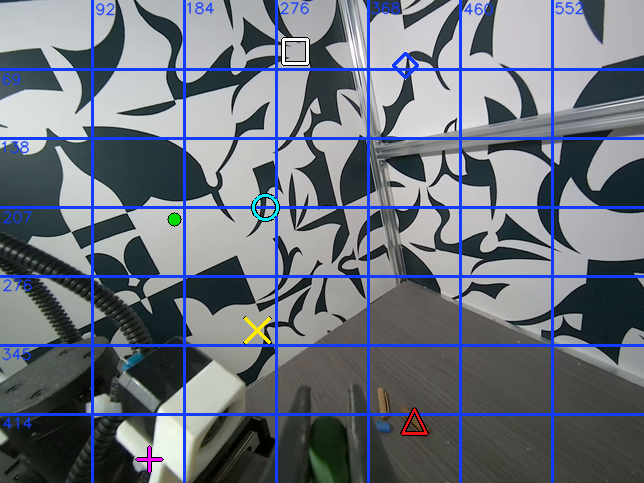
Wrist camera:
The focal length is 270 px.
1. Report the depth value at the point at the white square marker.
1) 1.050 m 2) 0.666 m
2) 0.666 m
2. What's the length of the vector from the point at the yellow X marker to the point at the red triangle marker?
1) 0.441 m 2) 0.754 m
1) 0.441 m
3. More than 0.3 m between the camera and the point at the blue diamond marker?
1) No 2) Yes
2) Yes
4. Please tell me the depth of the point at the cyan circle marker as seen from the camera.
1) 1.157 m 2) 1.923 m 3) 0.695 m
3) 0.695 m
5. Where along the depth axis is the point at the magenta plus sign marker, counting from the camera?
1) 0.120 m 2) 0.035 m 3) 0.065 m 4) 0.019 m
1) 0.120 m
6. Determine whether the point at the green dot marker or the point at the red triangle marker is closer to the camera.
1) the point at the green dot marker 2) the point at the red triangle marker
2) the point at the red triangle marker
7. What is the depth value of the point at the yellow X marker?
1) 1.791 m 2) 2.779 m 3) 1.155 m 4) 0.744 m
4) 0.744 m
